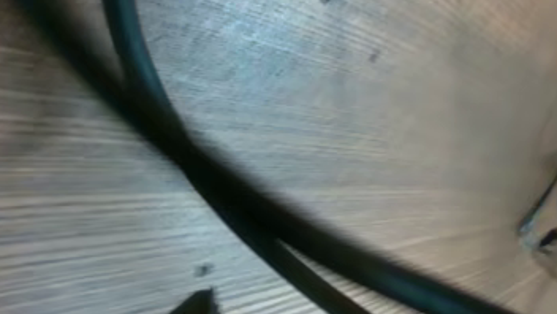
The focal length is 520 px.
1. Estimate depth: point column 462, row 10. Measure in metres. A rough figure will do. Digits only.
0.20
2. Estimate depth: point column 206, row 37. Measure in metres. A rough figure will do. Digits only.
0.13
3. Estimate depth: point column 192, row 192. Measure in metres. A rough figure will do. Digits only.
0.15
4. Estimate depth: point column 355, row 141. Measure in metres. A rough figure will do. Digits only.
0.20
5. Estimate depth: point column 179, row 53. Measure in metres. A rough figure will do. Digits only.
0.13
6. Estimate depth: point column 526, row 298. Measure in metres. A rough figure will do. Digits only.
0.67
